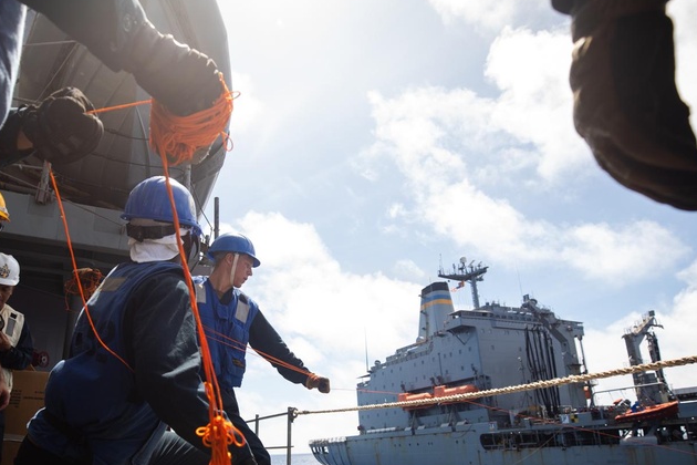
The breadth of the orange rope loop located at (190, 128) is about 171 mm.
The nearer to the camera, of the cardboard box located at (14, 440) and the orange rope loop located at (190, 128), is the orange rope loop.
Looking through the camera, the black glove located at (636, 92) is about 705 mm away.
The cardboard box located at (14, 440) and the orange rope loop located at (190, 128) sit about 2662 mm from each other.
